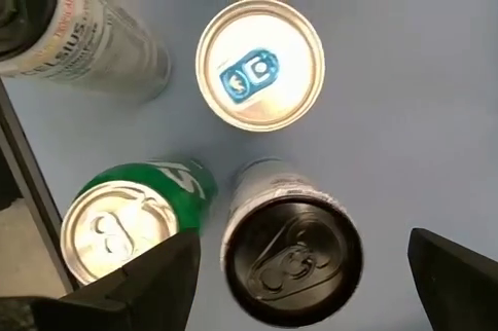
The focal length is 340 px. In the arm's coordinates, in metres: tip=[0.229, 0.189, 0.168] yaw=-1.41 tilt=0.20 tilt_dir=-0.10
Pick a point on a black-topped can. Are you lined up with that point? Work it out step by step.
Black-topped can: pixel (291, 255)
Spot straight below the gripper: (301, 228)
Offset right in the picture: about -0.004 m
Offset up in the picture: about -0.011 m
Picture right, in the arm's axes = (cos(yaw), sin(yaw)) = (cos(-1.41), sin(-1.41)) = (0.160, -0.987)
Picture up, in the arm's axes = (-sin(yaw), cos(yaw)) = (0.987, 0.160)
Move = offset right * picture right + offset up * picture up = -0.004 * (0.160, -0.987) + (-0.011) * (0.987, 0.160) = (-0.011, 0.002) m
Target = tip + move = (0.229, 0.189) + (-0.011, 0.002) = (0.218, 0.191) m
Length of the move = sqrt((-0.011)^2 + 0.002^2) = 0.011 m
Lined up (within 0.02 m)? 0.011 < 0.02, so yes
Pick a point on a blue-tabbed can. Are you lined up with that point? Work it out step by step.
Blue-tabbed can: pixel (259, 63)
Spot straight below the gripper: (301, 228)
Offset right in the picture: about -0.015 m
Offset up in the picture: about 0.063 m
Picture right, in the arm's axes = (cos(yaw), sin(yaw)) = (cos(-1.41), sin(-1.41)) = (0.160, -0.987)
Picture up, in the arm's axes = (-sin(yaw), cos(yaw)) = (0.987, 0.160)
Move = offset right * picture right + offset up * picture up = -0.015 * (0.160, -0.987) + 0.063 * (0.987, 0.160) = (0.060, 0.025) m
Target = tip + move = (0.229, 0.189) + (0.060, 0.025) = (0.289, 0.214) m
Length of the move = sqrt(0.060^2 + 0.025^2) = 0.065 m
Lined up (within 0.02 m)? 0.065 >= 0.02, so no
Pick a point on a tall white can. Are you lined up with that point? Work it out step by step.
Tall white can: pixel (66, 37)
Spot straight below the gripper: (301, 228)
Offset right in the picture: about -0.083 m
Offset up in the picture: about 0.068 m
Picture right, in the arm's axes = (cos(yaw), sin(yaw)) = (cos(-1.41), sin(-1.41)) = (0.160, -0.987)
Picture up, in the arm's axes = (-sin(yaw), cos(yaw)) = (0.987, 0.160)
Move = offset right * picture right + offset up * picture up = -0.083 * (0.160, -0.987) + 0.068 * (0.987, 0.160) = (0.054, 0.093) m
Target = tip + move = (0.229, 0.189) + (0.054, 0.093) = (0.283, 0.282) m
Length of the move = sqrt(0.054^2 + 0.093^2) = 0.108 m
Lined up (within 0.02 m)? 0.108 >= 0.02, so no
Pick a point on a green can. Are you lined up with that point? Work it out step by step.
Green can: pixel (120, 231)
Spot straight below the gripper: (301, 228)
Offset right in the picture: about -0.076 m
Offset up in the picture: about -0.007 m
Picture right, in the arm's axes = (cos(yaw), sin(yaw)) = (cos(-1.41), sin(-1.41)) = (0.160, -0.987)
Picture up, in the arm's axes = (-sin(yaw), cos(yaw)) = (0.987, 0.160)
Move = offset right * picture right + offset up * picture up = -0.076 * (0.160, -0.987) + (-0.007) * (0.987, 0.160) = (-0.019, 0.074) m
Target = tip + move = (0.229, 0.189) + (-0.019, 0.074) = (0.210, 0.263) m
Length of the move = sqrt((-0.019)^2 + 0.074^2) = 0.076 m
Lined up (within 0.02 m)? 0.076 >= 0.02, so no
